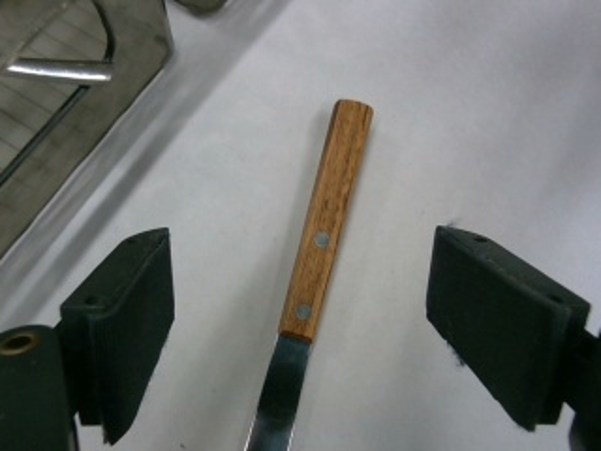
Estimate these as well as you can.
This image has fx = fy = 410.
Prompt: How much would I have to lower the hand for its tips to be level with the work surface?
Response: 47 millimeters

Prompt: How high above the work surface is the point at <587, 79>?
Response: 0 millimeters

